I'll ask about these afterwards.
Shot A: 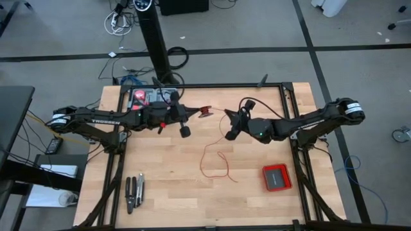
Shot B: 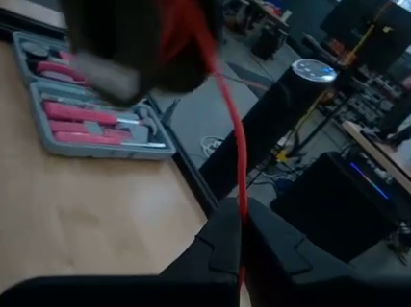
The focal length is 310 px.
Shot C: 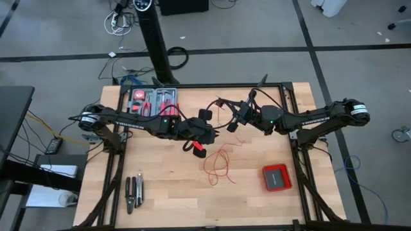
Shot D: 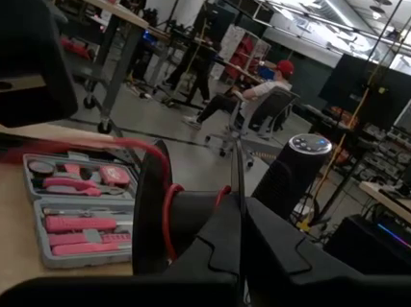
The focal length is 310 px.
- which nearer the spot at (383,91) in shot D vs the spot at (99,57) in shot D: The spot at (383,91) in shot D.
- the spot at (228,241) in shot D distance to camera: 7 centimetres.
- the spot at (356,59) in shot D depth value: 246 centimetres.
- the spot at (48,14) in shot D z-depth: 10 centimetres.
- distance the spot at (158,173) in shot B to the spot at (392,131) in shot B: 266 centimetres.
